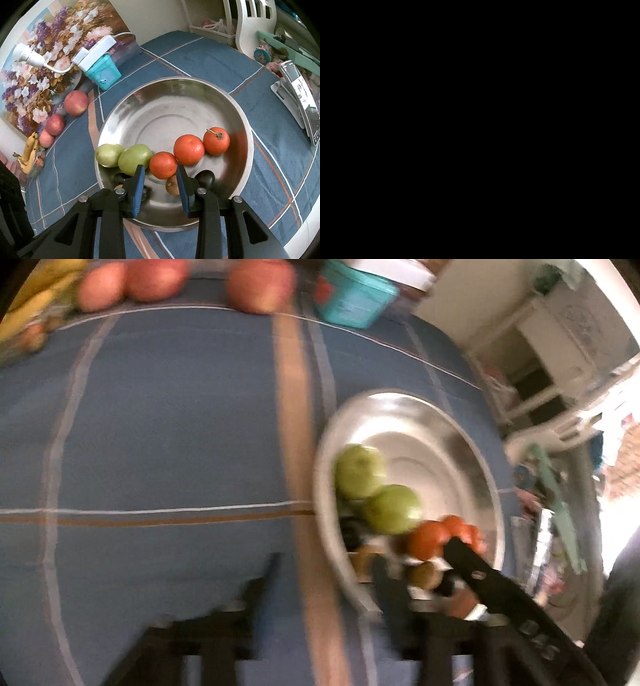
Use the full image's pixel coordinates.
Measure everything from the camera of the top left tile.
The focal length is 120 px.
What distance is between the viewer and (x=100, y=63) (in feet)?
0.804

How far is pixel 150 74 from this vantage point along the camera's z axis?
27.1 cm

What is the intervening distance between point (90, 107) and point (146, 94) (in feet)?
0.621

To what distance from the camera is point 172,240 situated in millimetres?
126

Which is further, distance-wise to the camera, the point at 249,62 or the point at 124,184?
the point at 249,62

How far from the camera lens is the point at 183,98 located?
20.5 centimetres

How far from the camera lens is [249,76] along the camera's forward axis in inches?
7.26

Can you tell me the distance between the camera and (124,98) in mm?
213

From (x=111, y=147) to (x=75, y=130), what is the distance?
206 mm

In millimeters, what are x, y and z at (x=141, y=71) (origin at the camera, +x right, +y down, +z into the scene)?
(-46, -175, 289)

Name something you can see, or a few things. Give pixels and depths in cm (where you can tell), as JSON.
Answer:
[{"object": "brown kiwi", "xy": [172, 186], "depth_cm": 14.0}, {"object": "teal box", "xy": [104, 73], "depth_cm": 27.1}, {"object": "stand", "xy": [288, 103]}, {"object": "bowl", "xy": [170, 99], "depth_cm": 21.4}, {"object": "blue plaid cloth", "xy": [210, 61], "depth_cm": 23.1}, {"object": "white lamp", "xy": [32, 56]}]

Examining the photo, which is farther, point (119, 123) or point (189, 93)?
point (119, 123)

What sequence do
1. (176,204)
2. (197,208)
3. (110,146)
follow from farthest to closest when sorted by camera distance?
(110,146)
(176,204)
(197,208)

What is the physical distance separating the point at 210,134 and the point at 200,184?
0.062m

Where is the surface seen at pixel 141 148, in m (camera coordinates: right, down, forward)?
(-0.025, 0.016, 0.165)

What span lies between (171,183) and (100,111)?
23.4 cm

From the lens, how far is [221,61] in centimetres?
22.3

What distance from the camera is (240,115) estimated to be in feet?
0.435
